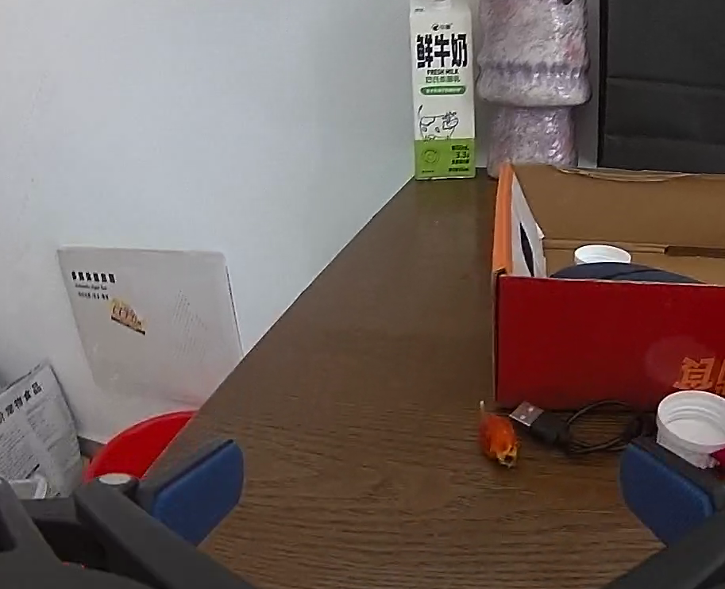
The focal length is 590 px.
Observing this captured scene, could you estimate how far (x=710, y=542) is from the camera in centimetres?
6.7

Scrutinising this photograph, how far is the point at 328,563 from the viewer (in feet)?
0.680

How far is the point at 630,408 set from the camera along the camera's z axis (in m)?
0.261

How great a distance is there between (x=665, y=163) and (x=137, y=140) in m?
0.815

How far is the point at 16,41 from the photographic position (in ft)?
3.110

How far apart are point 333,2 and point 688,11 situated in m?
0.464

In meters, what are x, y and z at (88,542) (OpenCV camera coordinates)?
(-0.046, 0.040, 0.084)

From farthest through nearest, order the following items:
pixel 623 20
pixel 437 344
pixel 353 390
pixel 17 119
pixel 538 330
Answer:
pixel 17 119 > pixel 623 20 > pixel 437 344 > pixel 353 390 > pixel 538 330

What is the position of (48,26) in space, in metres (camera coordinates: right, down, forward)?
(-0.599, -0.490, 0.912)

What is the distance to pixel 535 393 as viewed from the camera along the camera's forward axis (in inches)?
10.65

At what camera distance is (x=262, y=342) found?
1.212 feet

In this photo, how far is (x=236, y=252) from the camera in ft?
3.185

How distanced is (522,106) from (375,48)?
0.246 m

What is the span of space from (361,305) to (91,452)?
1239mm

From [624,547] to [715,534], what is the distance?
0.481 ft

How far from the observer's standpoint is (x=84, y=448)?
135.9 centimetres

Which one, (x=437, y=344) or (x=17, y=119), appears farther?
(x=17, y=119)

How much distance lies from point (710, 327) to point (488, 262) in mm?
234

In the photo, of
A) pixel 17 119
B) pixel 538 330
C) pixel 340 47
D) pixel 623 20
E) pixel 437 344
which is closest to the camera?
pixel 538 330

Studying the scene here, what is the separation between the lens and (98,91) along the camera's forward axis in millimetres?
931

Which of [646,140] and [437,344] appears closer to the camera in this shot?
[437,344]

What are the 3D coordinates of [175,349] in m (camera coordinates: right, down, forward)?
(-0.363, 0.105, 1.108)

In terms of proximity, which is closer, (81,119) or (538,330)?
(538,330)
